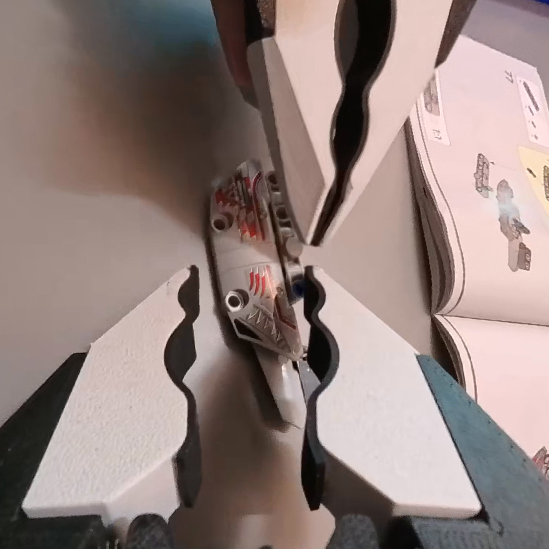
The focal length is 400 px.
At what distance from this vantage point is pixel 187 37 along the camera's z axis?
7.70 inches

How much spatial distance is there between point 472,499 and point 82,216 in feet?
0.47

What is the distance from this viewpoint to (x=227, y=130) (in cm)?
18.7

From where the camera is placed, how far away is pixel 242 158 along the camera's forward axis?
185mm

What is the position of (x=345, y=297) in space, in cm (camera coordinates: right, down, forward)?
(1.9, 0.7, 11.4)

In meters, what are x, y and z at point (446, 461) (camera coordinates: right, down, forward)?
(0.029, 0.032, 0.068)

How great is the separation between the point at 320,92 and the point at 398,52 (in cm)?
2.8

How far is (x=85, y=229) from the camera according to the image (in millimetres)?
146

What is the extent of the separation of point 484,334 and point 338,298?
0.12m

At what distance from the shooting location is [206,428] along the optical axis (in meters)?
0.14

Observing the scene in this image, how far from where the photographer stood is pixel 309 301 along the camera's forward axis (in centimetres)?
12.6

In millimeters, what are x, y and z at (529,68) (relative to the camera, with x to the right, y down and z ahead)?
(180, -144, 310)

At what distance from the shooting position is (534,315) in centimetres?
21.6

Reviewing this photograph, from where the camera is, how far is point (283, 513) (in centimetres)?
13.9

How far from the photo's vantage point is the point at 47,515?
56 millimetres
